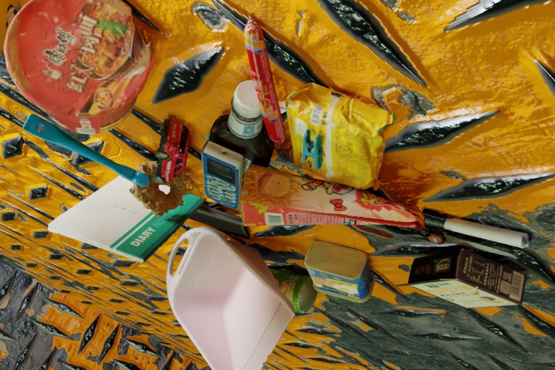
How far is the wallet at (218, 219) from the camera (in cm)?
101.7
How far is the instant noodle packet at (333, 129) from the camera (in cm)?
62.9
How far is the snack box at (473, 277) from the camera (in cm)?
79.1
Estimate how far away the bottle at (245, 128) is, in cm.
71.0
